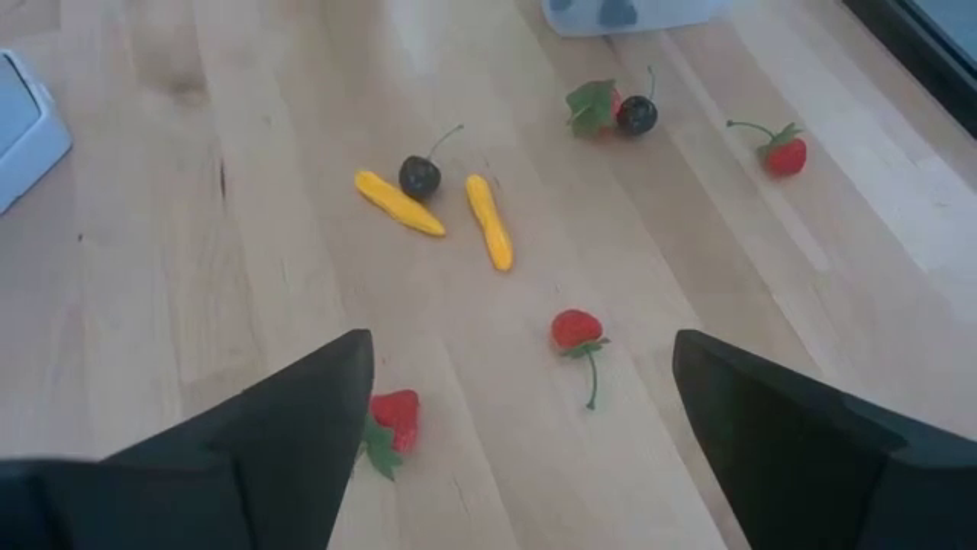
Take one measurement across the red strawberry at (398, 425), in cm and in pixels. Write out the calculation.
True size ≈ 2.9 cm
Edge pixels: (392, 394), (405, 453)
Apparent size = sqrt((405 - 392)^2 + (453 - 394)^2) = 60 px
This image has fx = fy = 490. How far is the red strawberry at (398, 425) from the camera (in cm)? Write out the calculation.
Distance = focal length * true size / apparent size = 490 * 2.9 / 60 = 23.7 cm
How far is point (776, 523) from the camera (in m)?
0.077
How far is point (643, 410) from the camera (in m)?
0.263
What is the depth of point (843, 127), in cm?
33.7
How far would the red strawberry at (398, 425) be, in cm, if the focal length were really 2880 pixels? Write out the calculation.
Distance = focal length * true size / apparent size = 2880 * 2.9 / 60 = 139.2 cm
